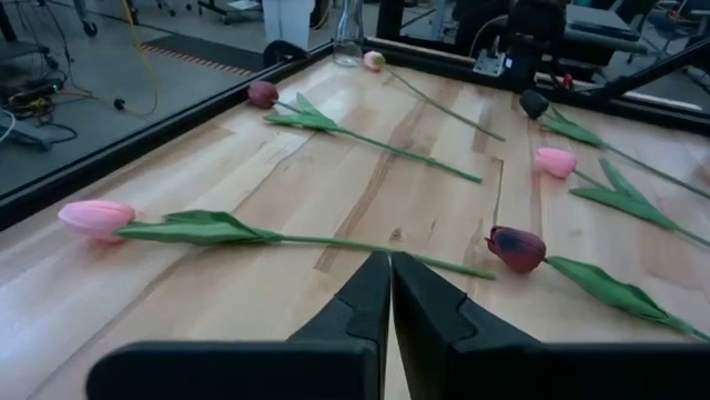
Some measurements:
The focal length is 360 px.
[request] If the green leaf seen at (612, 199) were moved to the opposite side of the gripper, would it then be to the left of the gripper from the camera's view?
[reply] yes
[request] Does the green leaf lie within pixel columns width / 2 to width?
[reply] yes
